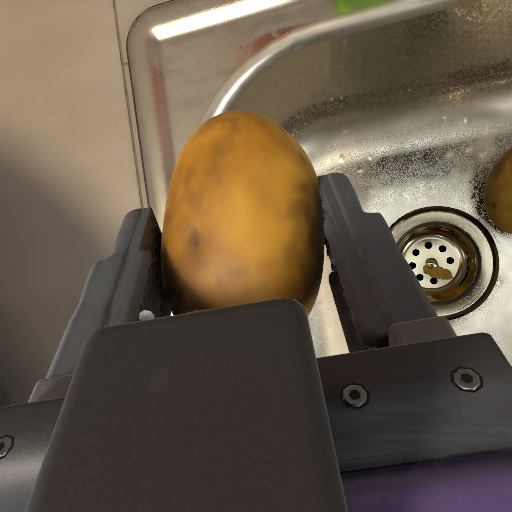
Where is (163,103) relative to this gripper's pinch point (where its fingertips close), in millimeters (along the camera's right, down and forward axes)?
(-52, -82, 100)

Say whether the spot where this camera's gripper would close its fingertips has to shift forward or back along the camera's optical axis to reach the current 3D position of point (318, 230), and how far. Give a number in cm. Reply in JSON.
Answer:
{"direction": "back", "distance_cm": 2.2}

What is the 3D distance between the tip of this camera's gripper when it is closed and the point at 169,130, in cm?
12.9

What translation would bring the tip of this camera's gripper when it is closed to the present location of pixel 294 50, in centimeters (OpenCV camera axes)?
(2.9, -11.0, 8.9)

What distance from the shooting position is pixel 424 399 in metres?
0.06

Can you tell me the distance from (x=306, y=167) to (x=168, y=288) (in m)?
0.06

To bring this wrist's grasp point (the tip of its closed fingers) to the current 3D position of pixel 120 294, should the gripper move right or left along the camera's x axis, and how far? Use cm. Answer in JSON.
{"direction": "left", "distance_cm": 3.2}

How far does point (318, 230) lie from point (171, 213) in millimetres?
48

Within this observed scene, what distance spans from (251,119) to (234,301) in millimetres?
60

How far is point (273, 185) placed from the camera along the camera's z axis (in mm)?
127

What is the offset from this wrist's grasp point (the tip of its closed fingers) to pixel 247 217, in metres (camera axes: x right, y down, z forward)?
(0.003, 0.001, -0.034)

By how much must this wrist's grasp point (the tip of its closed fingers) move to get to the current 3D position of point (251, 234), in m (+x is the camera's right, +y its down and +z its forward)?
(0.004, 0.006, -0.034)

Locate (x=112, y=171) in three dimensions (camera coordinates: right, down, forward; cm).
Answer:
(-9.3, -5.5, 26.9)

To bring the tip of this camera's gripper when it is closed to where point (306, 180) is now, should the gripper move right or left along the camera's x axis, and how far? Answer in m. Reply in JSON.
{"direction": "right", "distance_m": 0.022}

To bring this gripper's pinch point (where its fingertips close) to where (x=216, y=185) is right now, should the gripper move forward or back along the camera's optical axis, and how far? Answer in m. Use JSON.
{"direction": "back", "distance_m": 0.031}

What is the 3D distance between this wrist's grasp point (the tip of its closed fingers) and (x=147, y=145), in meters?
0.13

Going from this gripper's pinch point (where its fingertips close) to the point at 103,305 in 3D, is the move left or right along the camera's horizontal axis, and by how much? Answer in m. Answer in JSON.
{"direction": "left", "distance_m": 0.035}

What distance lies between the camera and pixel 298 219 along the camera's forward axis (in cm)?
12.8

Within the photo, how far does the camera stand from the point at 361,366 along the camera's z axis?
0.233ft

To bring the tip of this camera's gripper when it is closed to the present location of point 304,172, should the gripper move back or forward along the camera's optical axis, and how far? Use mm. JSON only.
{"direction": "back", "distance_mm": 22}
